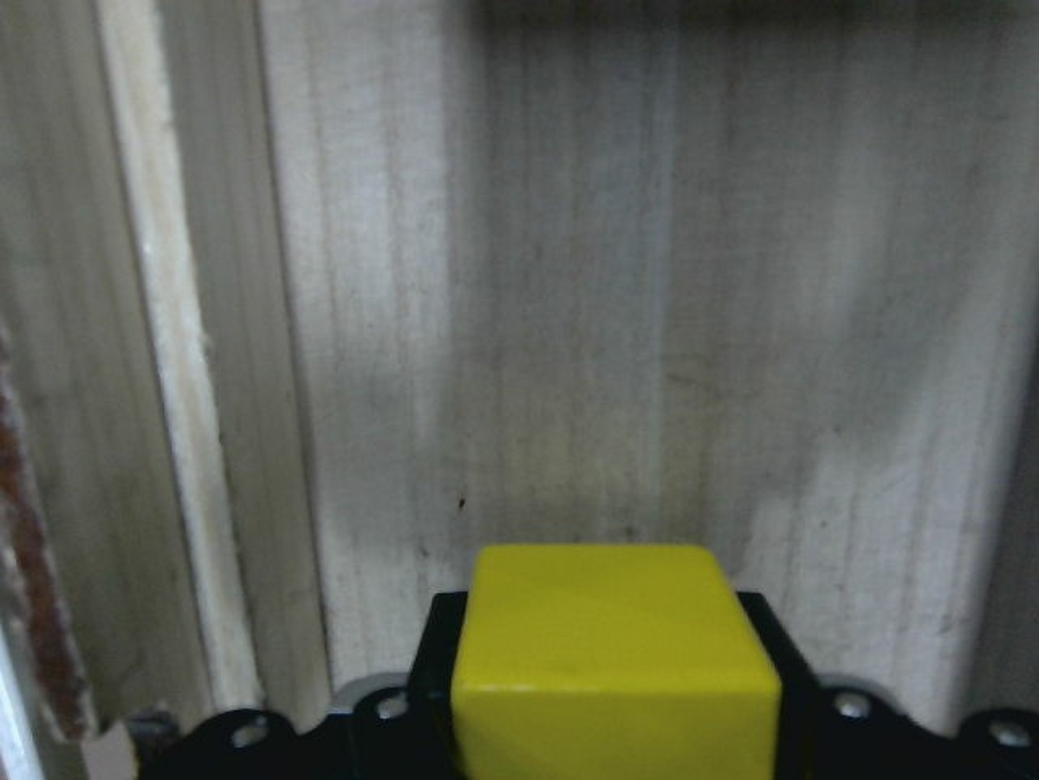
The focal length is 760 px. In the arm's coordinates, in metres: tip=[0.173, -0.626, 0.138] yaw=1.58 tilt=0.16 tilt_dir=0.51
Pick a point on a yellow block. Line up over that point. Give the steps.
Yellow block: at (614, 662)
Going straight down, the gripper lands at: (587, 572)
Offset right in the image ~ -0.001 m
Offset up in the image ~ 0.010 m, ignoring height (the point only appears below the landing spot because of the viewpoint)
Image right, in the arm's axes = (cos(yaw), sin(yaw)) = (cos(1.58), sin(1.58)) = (-0.009, 1.000)
Image up, in the arm's axes = (-sin(yaw), cos(yaw)) = (-1.000, -0.009)
Move = offset right * image right + offset up * image up = -0.001 * (-0.009, 1.000) + 0.010 * (-1.000, -0.009) = (-0.010, -0.001) m
Target = tip + move = (0.173, -0.626) + (-0.010, -0.001) = (0.163, -0.627) m
Length of the move = sqrt((-0.010)**2 + (-0.001)**2) = 0.010 m
Already lined up (within 0.02 m)? 0.010 < 0.02, so yes
